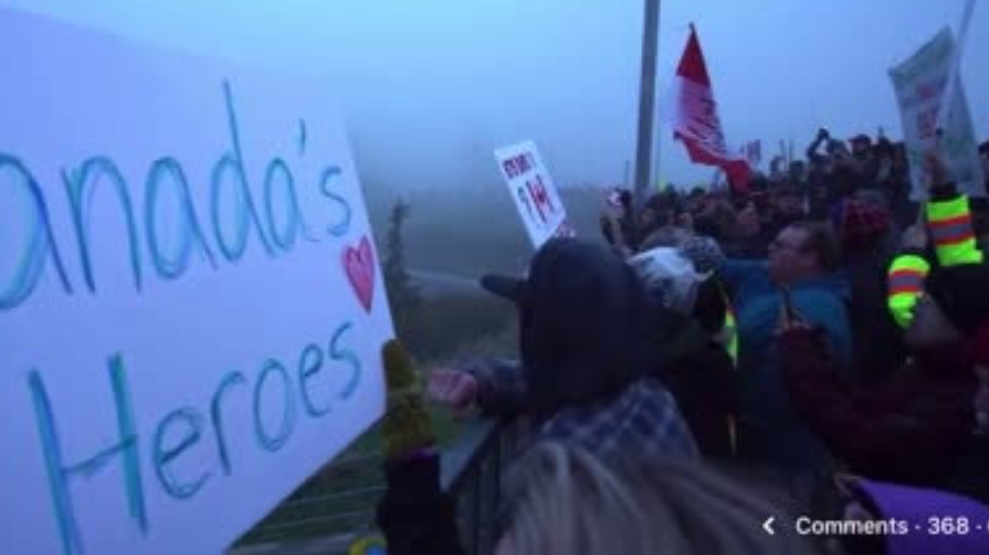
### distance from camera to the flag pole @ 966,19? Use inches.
176

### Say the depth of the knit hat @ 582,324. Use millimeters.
2652

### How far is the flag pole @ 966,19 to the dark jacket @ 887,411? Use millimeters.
1938

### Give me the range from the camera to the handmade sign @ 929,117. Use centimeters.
474

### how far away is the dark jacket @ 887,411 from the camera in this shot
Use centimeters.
321

